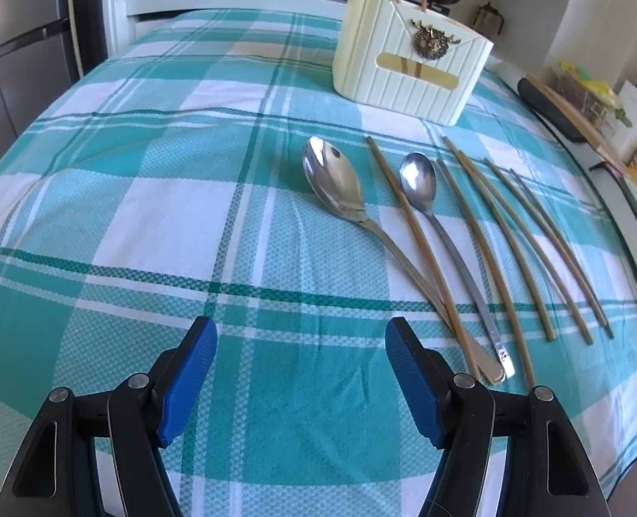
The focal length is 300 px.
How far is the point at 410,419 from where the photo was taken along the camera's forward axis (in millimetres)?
129

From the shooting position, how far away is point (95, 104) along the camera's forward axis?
222 millimetres

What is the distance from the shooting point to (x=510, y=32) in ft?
2.35

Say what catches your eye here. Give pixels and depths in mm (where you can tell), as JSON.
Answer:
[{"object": "smaller spoon", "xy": [420, 182], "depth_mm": 211}, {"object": "teal checked cloth", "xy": [158, 215], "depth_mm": 166}, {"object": "fridge", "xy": [14, 47]}, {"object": "cream utensil holder", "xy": [408, 66], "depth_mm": 255}, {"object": "large spoon", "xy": [336, 186], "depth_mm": 187}]

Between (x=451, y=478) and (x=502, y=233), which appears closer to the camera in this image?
(x=451, y=478)

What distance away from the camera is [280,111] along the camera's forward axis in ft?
0.83

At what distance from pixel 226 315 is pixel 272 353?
30mm

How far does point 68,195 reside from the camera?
15.6cm

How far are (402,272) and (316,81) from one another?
0.861 feet

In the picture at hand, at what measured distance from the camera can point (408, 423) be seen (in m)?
0.13

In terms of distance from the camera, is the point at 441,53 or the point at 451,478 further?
the point at 441,53

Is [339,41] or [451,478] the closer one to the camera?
[451,478]

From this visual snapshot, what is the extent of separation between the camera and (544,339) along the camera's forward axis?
171mm

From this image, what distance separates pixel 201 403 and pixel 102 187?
0.16 meters

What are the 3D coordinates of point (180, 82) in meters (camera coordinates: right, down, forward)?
(-0.153, -0.198, 0.264)

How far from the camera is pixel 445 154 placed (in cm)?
27.1

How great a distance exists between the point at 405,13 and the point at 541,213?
25.6 centimetres

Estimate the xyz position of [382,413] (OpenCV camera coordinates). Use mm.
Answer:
(32, 76, 129)
